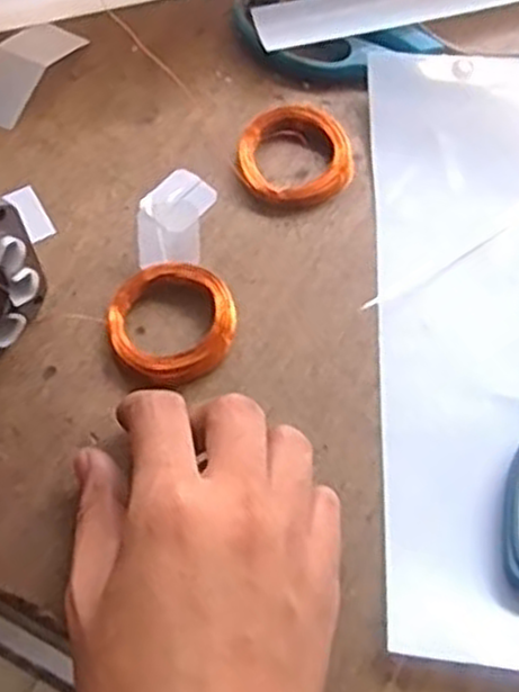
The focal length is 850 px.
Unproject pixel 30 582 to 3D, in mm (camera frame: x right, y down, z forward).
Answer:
(-86, 88, 333)

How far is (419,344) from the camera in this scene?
37.5cm

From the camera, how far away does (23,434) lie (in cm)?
36.0

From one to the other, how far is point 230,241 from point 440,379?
0.382 feet

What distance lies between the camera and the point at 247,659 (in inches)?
10.25

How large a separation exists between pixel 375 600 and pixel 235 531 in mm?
83

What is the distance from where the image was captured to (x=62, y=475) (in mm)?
349

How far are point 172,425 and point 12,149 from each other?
0.695ft

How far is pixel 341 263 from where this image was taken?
39.6cm

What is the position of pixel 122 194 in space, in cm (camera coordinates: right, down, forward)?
(-6.8, -7.6, 41.7)

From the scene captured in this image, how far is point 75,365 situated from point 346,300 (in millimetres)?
123

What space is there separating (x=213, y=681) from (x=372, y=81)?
0.306 m

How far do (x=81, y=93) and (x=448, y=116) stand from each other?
0.640 ft

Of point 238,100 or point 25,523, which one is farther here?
point 238,100

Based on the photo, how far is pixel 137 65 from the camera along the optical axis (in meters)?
0.454

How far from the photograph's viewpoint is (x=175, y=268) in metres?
0.386

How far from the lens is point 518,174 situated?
0.413 m

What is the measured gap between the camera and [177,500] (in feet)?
0.883

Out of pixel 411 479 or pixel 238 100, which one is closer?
pixel 411 479

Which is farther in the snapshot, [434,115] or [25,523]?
[434,115]

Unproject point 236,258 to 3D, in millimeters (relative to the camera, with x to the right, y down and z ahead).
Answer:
(-11, -42, 397)
